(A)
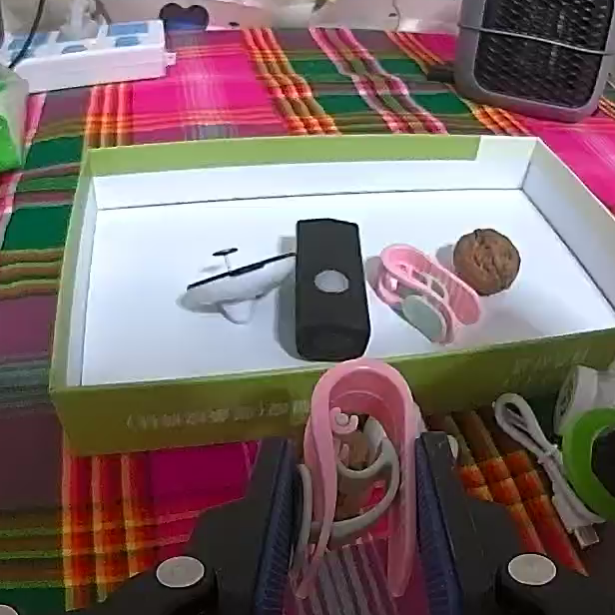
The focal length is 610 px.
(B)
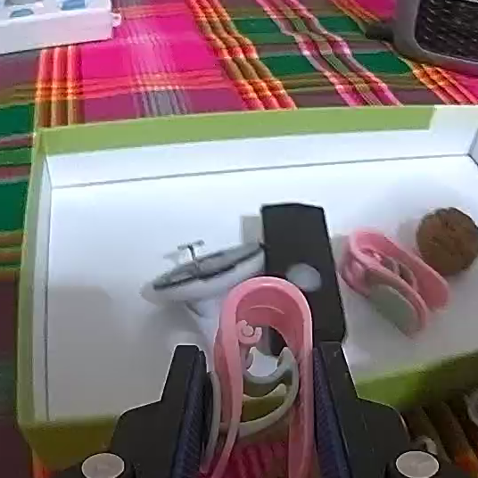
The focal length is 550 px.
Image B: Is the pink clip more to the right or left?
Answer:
right
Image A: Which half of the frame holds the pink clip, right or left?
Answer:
right
